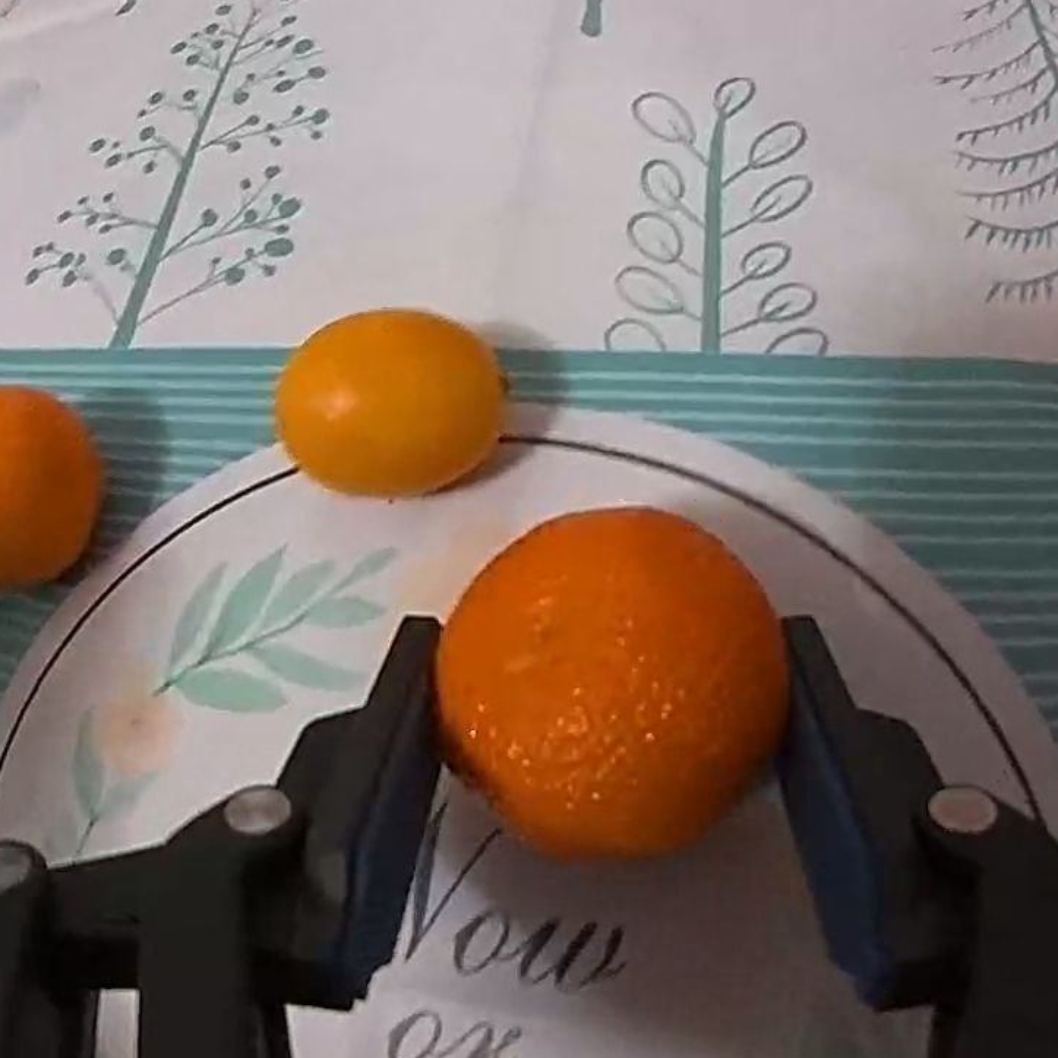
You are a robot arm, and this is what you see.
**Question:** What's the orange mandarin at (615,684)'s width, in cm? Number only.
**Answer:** 4.1

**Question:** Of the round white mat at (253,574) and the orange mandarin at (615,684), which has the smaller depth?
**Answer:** orange mandarin

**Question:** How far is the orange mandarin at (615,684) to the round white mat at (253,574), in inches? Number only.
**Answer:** 3.3

